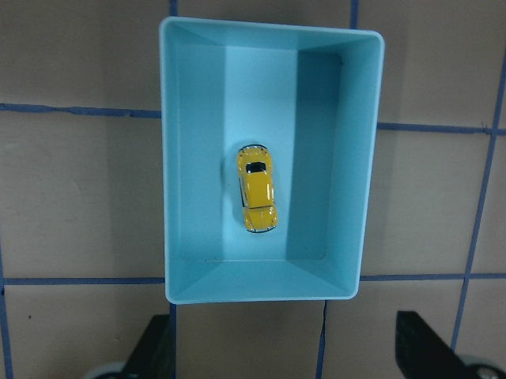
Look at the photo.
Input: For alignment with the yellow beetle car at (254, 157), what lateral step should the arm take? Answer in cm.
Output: left 1.4 centimetres
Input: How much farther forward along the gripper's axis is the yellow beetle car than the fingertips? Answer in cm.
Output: about 33.8 centimetres
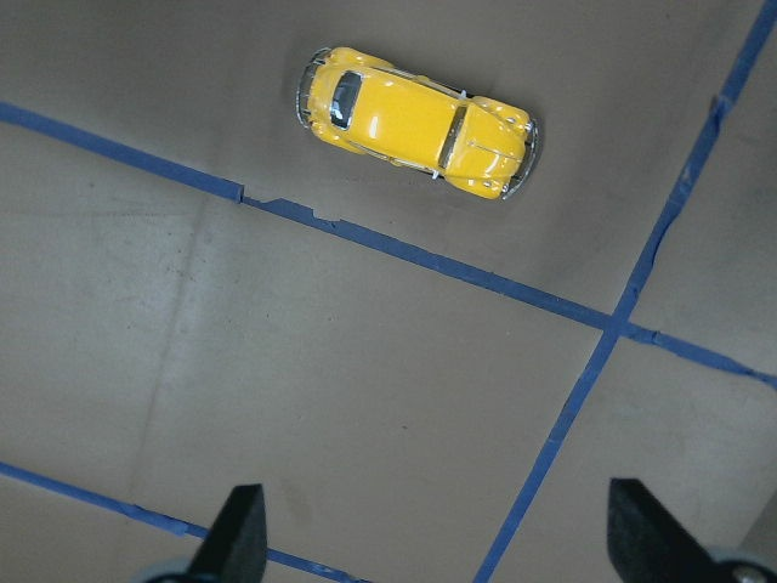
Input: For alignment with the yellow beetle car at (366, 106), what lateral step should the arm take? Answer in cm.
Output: left 2.4 centimetres
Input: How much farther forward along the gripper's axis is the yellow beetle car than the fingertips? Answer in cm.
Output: about 12.6 centimetres
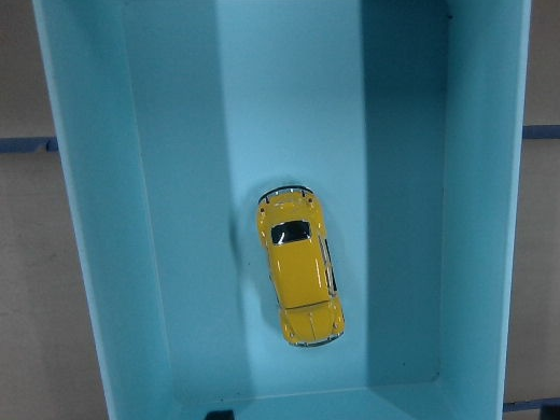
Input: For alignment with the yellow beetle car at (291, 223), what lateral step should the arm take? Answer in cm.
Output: left 5.0 centimetres
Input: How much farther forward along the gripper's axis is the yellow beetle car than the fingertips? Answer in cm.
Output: about 18.7 centimetres
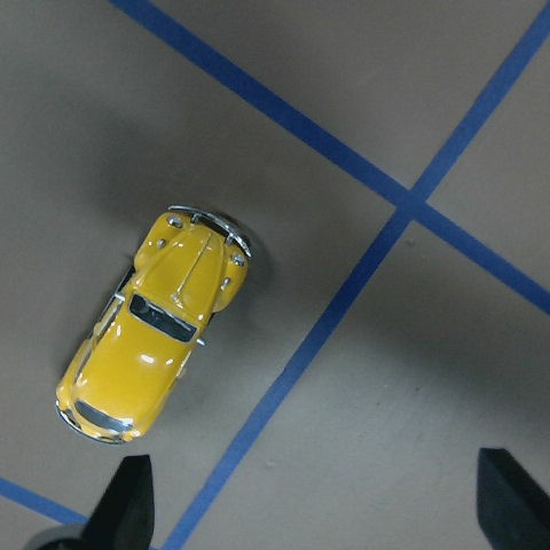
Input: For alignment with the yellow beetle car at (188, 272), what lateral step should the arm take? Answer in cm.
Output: left 4.8 centimetres
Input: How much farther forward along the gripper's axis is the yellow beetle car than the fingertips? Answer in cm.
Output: about 7.9 centimetres
